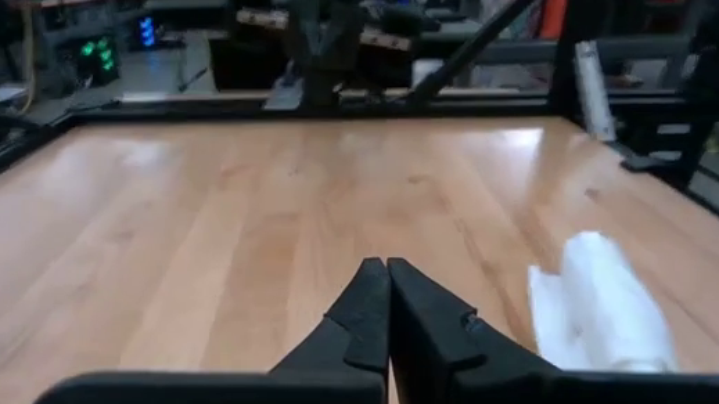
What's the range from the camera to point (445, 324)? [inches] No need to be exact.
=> 3 inches.
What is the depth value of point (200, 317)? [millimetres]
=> 291 millimetres.
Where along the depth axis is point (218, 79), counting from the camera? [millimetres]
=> 1400 millimetres.
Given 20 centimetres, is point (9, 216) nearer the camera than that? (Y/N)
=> N.
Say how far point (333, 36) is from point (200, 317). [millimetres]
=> 274 millimetres.
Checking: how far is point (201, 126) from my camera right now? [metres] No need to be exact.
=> 0.66 metres.
